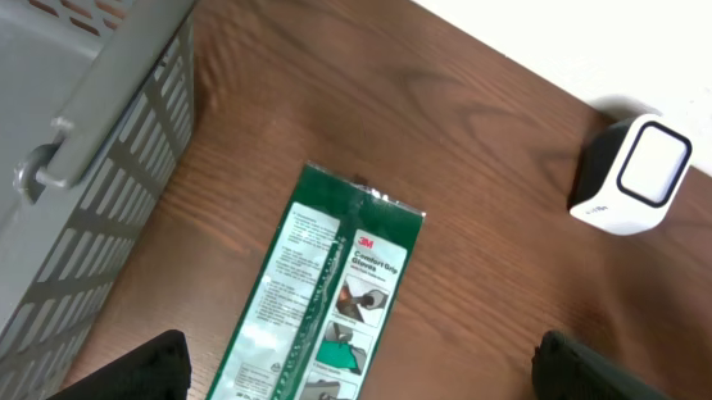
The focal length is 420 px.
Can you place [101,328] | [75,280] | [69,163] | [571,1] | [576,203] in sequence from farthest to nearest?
1. [576,203]
2. [571,1]
3. [101,328]
4. [75,280]
5. [69,163]

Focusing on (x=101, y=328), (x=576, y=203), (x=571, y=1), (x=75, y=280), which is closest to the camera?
(x=75, y=280)

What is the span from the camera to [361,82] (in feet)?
1.547

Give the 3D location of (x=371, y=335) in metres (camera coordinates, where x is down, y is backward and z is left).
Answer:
(0.135, -0.414, -0.016)

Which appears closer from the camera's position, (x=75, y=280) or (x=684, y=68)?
(x=75, y=280)

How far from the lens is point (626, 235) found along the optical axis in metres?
0.523

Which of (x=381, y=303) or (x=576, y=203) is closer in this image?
(x=381, y=303)

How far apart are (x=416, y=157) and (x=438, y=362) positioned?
8.81 inches

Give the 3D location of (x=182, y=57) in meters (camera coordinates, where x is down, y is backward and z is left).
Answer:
(-0.082, -0.240, 0.099)

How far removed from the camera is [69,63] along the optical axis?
14.88 inches

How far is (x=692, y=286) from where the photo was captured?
53.5 centimetres

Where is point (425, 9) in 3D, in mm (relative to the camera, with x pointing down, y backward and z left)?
(-232, -509, -85)

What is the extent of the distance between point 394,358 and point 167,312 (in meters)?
0.226

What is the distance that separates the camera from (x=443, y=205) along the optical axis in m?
0.469

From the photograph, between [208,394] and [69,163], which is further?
[208,394]

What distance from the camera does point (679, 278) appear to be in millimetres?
532

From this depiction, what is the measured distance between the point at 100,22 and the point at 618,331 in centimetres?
63.7

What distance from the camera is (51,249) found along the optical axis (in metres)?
0.159

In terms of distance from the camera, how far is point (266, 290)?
401 millimetres

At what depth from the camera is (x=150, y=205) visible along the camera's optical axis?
0.339 meters

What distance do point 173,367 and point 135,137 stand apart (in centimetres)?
17.1

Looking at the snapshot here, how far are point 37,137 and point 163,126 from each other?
7.09 inches

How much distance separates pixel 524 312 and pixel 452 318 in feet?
0.296
